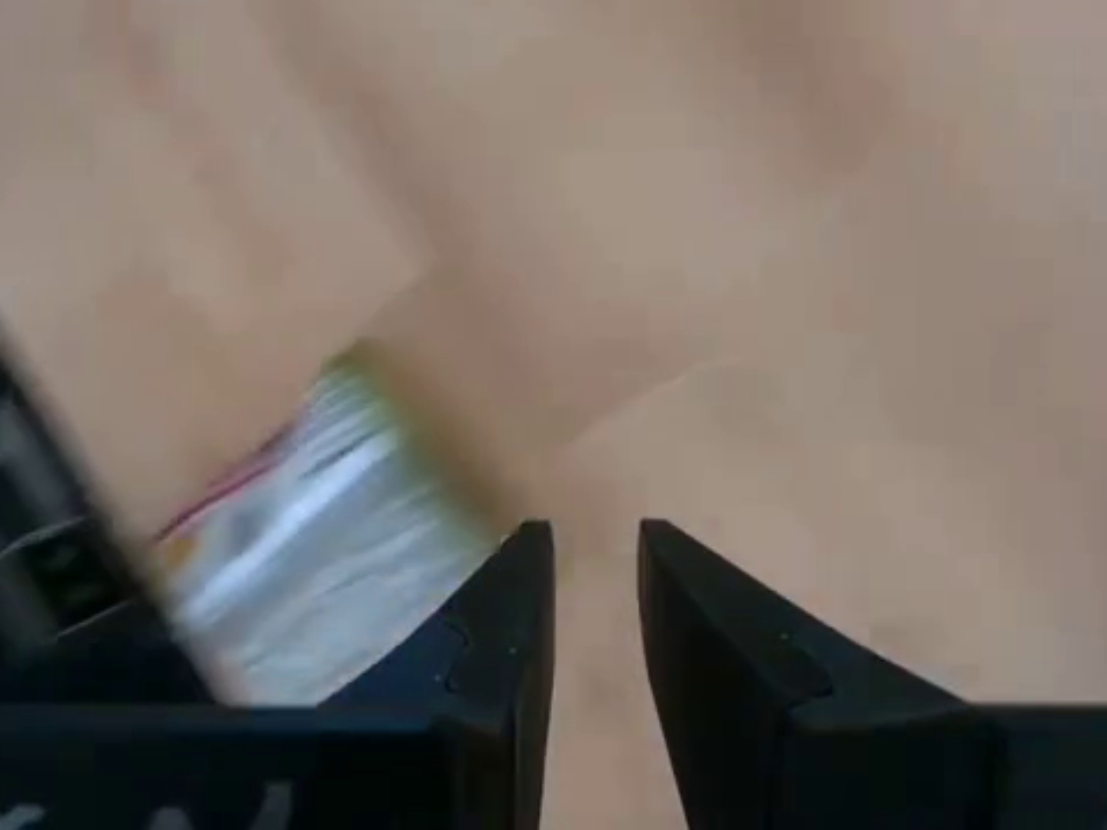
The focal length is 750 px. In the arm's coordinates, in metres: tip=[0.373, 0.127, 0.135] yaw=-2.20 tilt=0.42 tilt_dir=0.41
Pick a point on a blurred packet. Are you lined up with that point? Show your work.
Blurred packet: at (296, 542)
Where the gripper would land: (723, 415)
Gap right in the image ≈ -0.126 m
Gap up in the image ≈ -0.041 m
Image right, in the arm's axes = (cos(yaw), sin(yaw)) = (cos(-2.20), sin(-2.20)) = (-0.589, -0.808)
Image up, in the arm's axes = (-sin(yaw), cos(yaw)) = (0.808, -0.589)
Move = gap right × image right + gap up × image up = -0.126 × (-0.589, -0.808) + (-0.041) × (0.808, -0.589) = (0.041, 0.126) m
Goal = tip + move = (0.373, 0.127) + (0.041, 0.126) = (0.414, 0.253) m
Length of the move = √(0.041² + 0.126²) = 0.133 m
Lined up (within 0.02 m)? 0.133 ≥ 0.02, so no
